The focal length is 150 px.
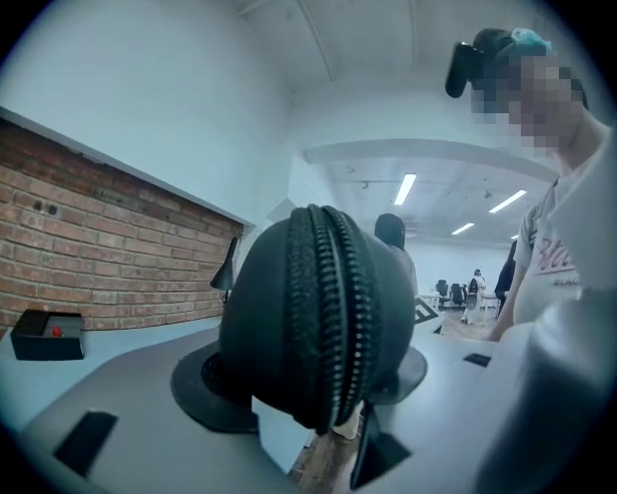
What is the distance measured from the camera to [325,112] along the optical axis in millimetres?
1196

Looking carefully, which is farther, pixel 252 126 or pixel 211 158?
pixel 252 126

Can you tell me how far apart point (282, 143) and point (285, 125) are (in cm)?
41.9

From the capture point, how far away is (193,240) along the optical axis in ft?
2.398

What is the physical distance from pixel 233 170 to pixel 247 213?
0.301 meters

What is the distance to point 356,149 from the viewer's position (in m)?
1.150

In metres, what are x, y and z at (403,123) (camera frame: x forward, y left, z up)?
(0.920, -0.782, 1.000)

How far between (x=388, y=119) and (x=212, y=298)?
6.272ft

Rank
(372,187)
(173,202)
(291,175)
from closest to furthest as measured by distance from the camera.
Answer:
(173,202) < (291,175) < (372,187)

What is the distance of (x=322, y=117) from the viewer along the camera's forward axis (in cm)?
120.0

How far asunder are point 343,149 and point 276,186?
2.245 feet

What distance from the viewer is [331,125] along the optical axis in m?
1.156

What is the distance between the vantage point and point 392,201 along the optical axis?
2984mm

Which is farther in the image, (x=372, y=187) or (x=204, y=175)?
(x=372, y=187)

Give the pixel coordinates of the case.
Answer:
(314, 319)

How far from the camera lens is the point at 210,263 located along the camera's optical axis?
84.5 centimetres

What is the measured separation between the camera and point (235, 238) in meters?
0.782

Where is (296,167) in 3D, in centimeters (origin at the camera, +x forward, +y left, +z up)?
(115.8, 9.1, 65.2)
